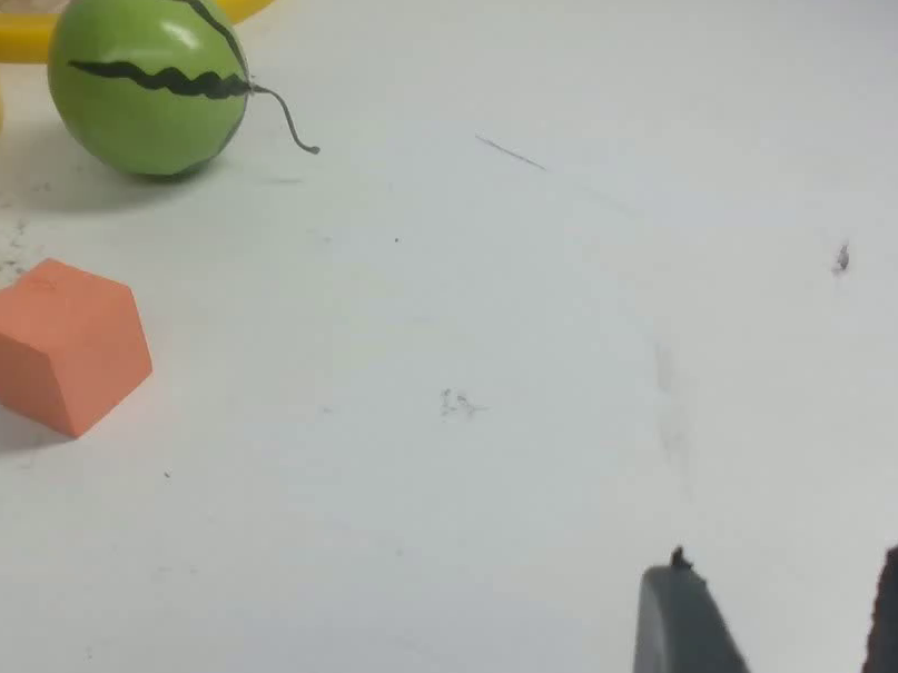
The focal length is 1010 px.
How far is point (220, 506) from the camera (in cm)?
28.7
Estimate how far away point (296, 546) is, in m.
0.28
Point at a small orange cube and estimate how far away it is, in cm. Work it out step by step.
Pixel: (53, 329)
Endpoints: (19, 280), (109, 411)
Size in the image = sqrt((109 - 19)**2 + (411 - 280)**2) = 159 px
Physical size ~ 4.8 cm
Distance from the camera = focal length * physical size / size in the image = 1010 * 4.8 / 159 = 30.5 cm
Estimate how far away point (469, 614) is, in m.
0.26
